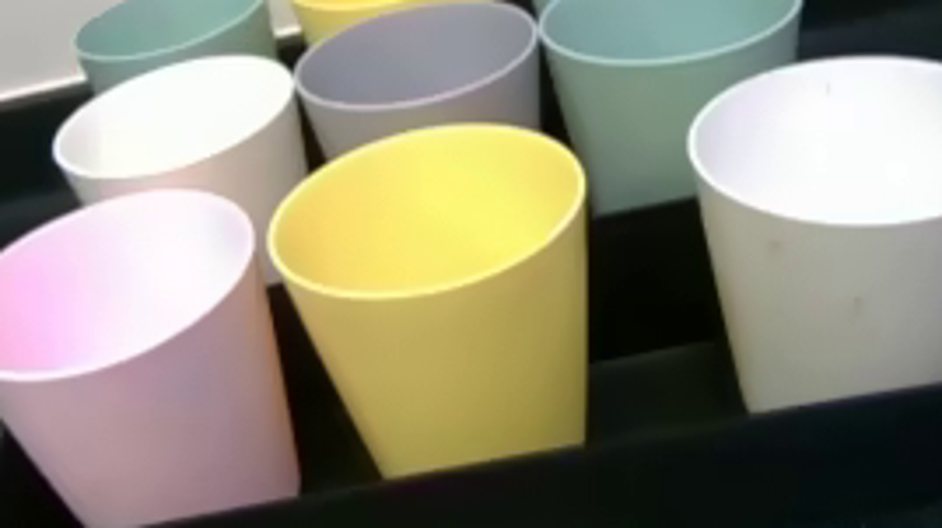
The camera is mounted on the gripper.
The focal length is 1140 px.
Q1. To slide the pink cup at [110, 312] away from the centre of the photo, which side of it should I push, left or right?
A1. right

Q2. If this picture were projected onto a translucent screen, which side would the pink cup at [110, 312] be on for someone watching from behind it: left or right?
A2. right

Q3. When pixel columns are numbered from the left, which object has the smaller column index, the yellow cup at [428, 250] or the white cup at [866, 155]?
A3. the yellow cup

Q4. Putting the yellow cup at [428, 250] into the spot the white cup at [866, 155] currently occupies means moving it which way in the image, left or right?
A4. right

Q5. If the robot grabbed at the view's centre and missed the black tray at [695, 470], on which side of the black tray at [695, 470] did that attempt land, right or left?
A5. left

